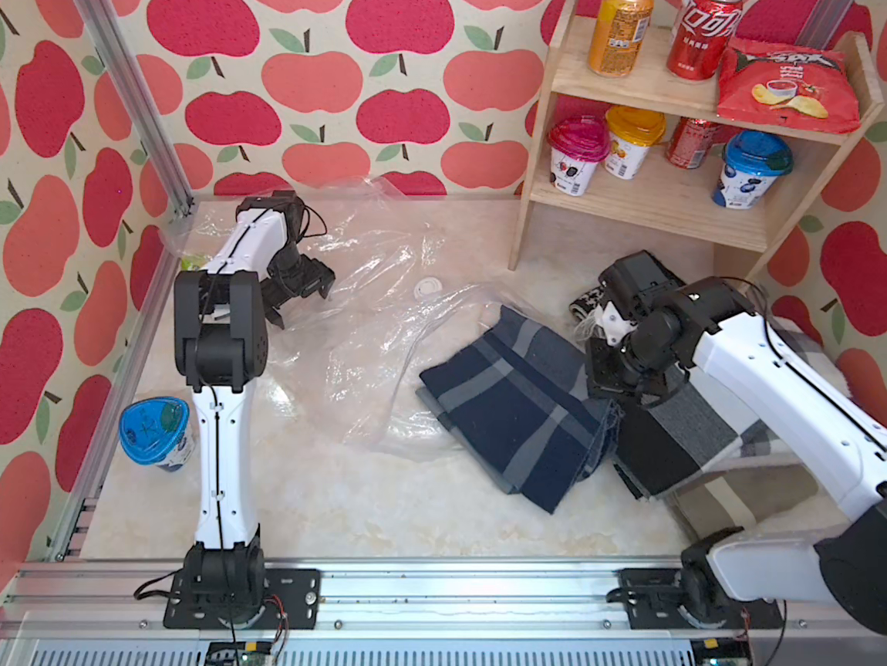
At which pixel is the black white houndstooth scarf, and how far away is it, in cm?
(670, 277), 105.0 cm
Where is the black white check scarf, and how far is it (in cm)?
(665, 444), 81.0 cm
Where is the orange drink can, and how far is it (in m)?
(618, 33), 0.731 m
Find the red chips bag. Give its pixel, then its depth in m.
(786, 87), 0.710 m
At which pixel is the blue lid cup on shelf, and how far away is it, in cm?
(753, 160), 84.6 cm
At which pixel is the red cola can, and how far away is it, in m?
(706, 20), 0.709 m
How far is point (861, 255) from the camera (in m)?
0.866
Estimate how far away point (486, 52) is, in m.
1.020
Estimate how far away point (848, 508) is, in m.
0.440
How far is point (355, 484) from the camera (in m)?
0.852
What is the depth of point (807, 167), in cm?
81.3
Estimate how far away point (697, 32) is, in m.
0.724
